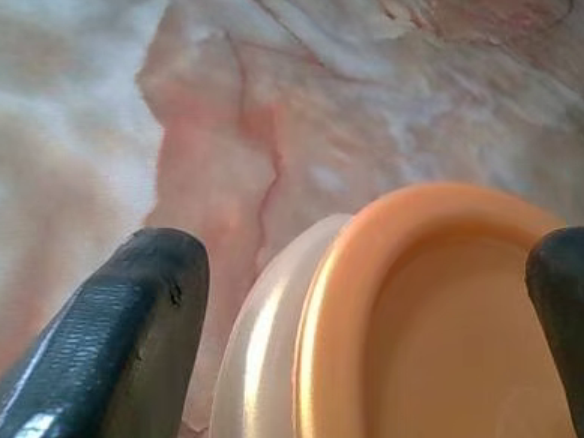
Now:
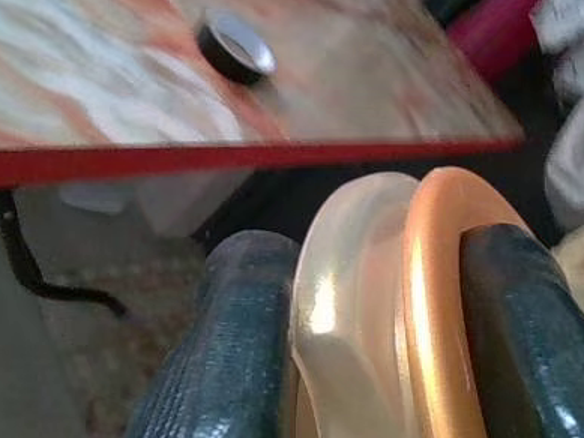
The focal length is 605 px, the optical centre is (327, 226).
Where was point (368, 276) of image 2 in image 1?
moved
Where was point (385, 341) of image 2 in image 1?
moved
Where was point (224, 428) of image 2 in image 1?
on the gripper
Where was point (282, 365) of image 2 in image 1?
on the gripper
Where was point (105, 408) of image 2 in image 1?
out of view
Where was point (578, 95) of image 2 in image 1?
out of view
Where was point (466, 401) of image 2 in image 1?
on the gripper
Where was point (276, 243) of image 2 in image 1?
on the gripper
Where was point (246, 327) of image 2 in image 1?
on the gripper
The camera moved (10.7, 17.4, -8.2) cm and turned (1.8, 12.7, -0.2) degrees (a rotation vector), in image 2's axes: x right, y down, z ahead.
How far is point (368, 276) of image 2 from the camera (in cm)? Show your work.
In image 1: it moved, so can't triangulate
Depth ≈ 8.0 cm
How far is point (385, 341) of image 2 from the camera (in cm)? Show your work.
In image 1: it moved, so can't triangulate
Depth ≈ 7.4 cm
